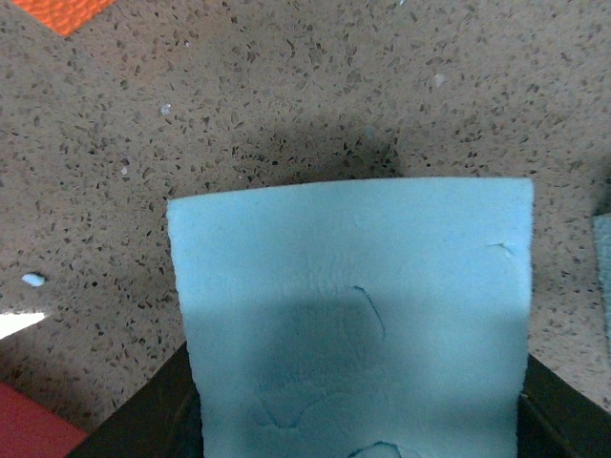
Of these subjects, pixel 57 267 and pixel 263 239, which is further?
pixel 57 267

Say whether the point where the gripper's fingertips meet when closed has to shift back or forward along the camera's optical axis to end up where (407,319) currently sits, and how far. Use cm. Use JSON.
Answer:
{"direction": "back", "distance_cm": 3.7}

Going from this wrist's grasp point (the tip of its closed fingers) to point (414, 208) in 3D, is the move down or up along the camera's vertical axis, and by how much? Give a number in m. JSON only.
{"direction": "up", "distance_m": 0.023}

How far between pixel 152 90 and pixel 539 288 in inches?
6.00

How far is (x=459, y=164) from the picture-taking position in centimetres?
13.2

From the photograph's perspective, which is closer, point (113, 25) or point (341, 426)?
point (341, 426)

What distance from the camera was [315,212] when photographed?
2.53 inches

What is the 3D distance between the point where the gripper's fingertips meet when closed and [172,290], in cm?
6.4

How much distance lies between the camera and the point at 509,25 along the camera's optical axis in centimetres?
13.0

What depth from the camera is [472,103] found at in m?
0.13

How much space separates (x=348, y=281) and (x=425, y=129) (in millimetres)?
87

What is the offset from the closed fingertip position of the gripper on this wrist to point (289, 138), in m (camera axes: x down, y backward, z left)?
(-0.051, -0.028, 0.015)

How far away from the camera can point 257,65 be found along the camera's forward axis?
0.13 metres

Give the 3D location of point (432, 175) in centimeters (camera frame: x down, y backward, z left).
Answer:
(-2.1, -13.2, -4.5)

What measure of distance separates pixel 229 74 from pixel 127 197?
0.05 m

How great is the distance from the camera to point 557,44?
131mm

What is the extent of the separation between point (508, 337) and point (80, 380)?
0.14 meters

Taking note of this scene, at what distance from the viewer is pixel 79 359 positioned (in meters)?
0.13

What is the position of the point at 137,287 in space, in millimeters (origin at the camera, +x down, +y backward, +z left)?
(18, -131, 58)

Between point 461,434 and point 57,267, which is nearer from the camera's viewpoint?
point 461,434

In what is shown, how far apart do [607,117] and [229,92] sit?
0.13m

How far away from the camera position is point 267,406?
66 millimetres

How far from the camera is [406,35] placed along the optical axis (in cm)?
12.9

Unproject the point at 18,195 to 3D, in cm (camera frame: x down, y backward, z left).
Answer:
(-1.3, -12.9, 9.8)

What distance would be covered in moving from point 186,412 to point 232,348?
1.2 centimetres
